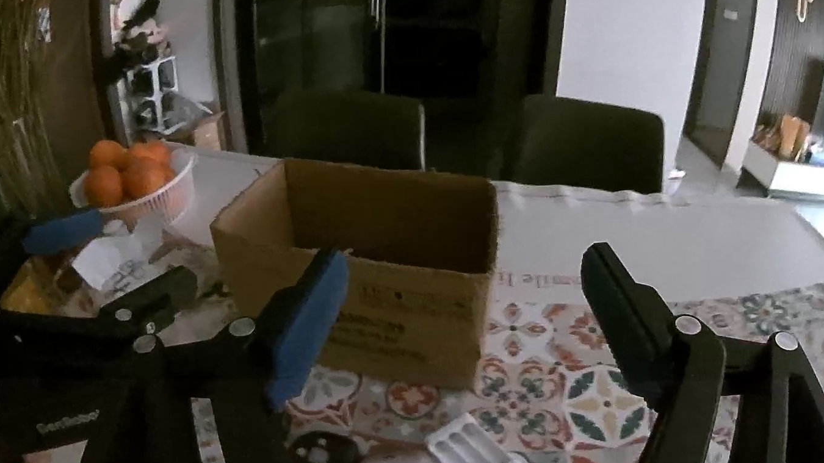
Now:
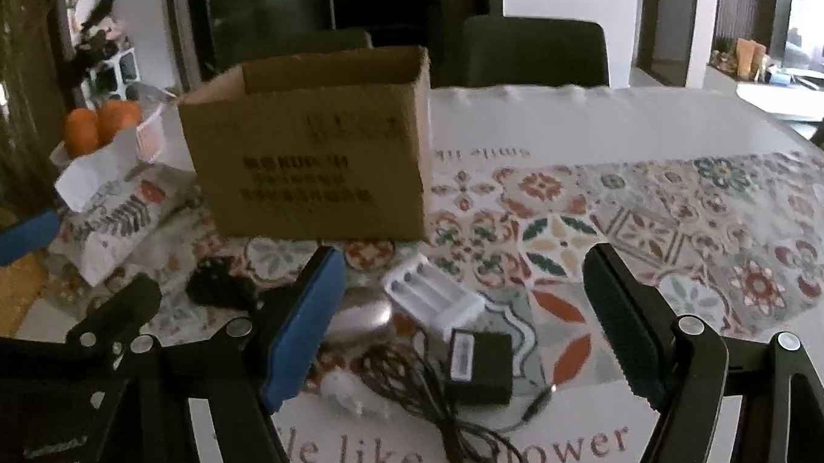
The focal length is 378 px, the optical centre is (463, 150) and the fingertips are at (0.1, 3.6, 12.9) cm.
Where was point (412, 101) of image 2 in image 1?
[486, 290]
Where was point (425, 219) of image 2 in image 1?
[476, 376]
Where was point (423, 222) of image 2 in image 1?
[473, 379]
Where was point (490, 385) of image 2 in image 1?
out of view
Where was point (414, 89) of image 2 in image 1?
[489, 277]
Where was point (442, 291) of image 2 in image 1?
[485, 453]
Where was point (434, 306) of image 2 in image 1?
out of view
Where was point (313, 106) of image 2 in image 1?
[372, 278]
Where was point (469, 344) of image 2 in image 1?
out of view
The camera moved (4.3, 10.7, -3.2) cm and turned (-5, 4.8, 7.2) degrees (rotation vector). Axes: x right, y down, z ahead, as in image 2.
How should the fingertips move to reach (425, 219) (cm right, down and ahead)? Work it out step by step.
Same point in image 1: (476, 376)
Lens distortion: too large to triangulate
Estimated depth ≈ 33.4 cm
Right of the camera = (x − centre x) × depth / focal length = (425 − 463) × 33.4 / 378 = -3.4 cm
Down from the camera = (y − centre y) × depth / focal length = (219 − 150) × 33.4 / 378 = 6.1 cm
Offset = (right, down, depth) − fingertips = (-3.4, 6.1, 33.4) − (0.1, 3.6, 12.9) = (-3.5, 2.5, 20.5) cm
Between the fingers? no
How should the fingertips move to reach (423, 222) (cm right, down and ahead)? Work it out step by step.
Same point in image 1: (473, 379)
Lens distortion: too large to triangulate
Estimated depth ≈ 33.2 cm
Right of the camera ≈ -3.5 cm
Down from the camera ≈ 6.5 cm
Offset = (right, down, depth) − fingertips = (-3.5, 6.5, 33.2) − (0.1, 3.6, 12.9) = (-3.6, 2.9, 20.3) cm
Between the fingers? no
